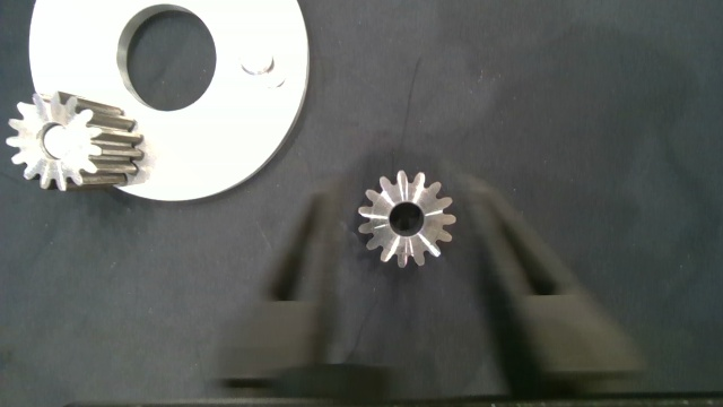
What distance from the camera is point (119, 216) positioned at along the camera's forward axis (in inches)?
7.64

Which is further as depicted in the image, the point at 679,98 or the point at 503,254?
the point at 679,98

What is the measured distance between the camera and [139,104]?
0.180m

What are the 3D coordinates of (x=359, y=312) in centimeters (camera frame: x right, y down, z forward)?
(-0.3, 5.6, 18.8)

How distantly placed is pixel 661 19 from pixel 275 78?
0.180m

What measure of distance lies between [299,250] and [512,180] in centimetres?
12.3

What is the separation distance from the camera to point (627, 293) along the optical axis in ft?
0.582

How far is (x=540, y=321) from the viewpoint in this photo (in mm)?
72

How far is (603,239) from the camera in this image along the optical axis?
0.578 feet

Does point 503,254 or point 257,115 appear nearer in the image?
point 503,254

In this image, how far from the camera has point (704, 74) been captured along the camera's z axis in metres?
0.168

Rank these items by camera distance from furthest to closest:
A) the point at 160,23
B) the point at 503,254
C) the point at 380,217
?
1. the point at 160,23
2. the point at 380,217
3. the point at 503,254

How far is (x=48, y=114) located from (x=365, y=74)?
0.457 ft

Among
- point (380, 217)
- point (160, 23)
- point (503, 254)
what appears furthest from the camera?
point (160, 23)

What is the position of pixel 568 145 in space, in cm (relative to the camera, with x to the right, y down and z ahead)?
(9.6, -2.8, 17.4)

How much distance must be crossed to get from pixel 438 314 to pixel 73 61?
221mm

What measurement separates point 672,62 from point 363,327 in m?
0.194

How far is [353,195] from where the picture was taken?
0.184 m

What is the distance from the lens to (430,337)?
187 mm

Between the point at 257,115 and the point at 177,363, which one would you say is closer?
the point at 257,115

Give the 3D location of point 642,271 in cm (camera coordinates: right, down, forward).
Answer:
(13.4, 3.3, 17.6)

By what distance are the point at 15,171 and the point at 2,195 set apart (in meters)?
0.015

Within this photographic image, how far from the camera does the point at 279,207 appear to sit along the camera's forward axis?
0.614 ft
